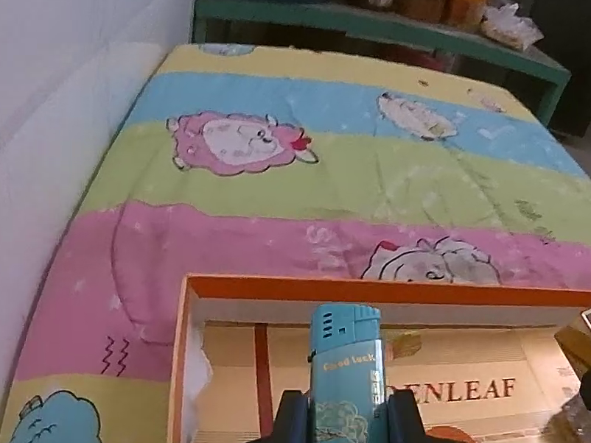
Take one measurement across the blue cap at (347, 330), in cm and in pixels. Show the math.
Actual size ~ 2.1 cm
Edges: (310, 330), (379, 330)
Size in the image = 379 - 310 = 69 px
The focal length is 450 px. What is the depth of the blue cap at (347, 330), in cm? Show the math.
Depth = focal length * actual size / size in the image = 450 * 2.1 / 69 = 13.7 cm
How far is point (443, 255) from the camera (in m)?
0.289
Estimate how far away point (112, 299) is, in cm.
21.5
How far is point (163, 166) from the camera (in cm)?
30.4
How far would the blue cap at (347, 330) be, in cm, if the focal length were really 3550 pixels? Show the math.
Depth = focal length * actual size / size in the image = 3550 * 2.1 / 69 = 108.0 cm
